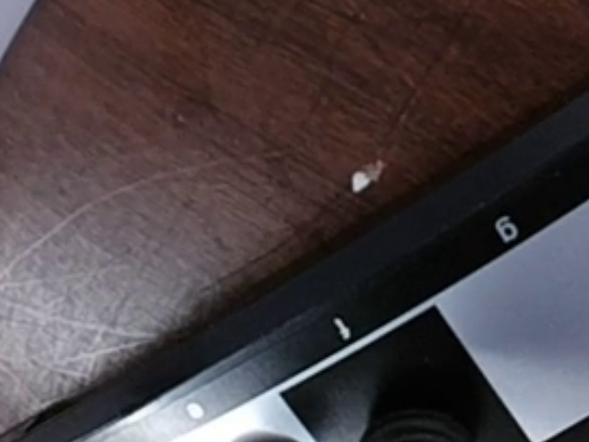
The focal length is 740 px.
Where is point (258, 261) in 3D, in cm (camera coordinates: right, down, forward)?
(-0.7, 0.7, 13.8)

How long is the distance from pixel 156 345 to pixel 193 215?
29 mm

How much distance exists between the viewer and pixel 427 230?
0.11m

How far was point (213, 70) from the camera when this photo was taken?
131 millimetres

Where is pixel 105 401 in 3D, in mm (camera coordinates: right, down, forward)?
(-36, 35, 136)

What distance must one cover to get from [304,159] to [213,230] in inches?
0.88

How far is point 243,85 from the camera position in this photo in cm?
13.1

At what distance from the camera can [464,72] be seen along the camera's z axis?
0.12 meters

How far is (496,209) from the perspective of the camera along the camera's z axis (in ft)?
0.36

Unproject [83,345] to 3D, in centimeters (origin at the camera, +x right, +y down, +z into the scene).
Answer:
(-4.5, 2.7, 15.1)

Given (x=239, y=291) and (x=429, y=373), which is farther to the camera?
(x=239, y=291)

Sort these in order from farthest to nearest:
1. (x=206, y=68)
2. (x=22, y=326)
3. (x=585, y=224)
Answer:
(x=22, y=326) → (x=206, y=68) → (x=585, y=224)

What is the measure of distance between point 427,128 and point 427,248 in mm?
24

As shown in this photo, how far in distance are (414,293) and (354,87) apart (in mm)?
38

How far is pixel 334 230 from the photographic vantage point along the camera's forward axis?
0.13 metres

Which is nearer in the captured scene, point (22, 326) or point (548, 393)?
point (548, 393)

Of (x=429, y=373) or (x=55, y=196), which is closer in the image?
(x=429, y=373)

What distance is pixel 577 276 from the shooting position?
0.11 m

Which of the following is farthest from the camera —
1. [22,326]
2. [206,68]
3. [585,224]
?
[22,326]

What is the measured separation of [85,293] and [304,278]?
52mm

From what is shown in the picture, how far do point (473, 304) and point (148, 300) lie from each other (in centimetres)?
6.5

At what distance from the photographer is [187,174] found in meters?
0.14

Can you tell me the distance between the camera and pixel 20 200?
0.15m
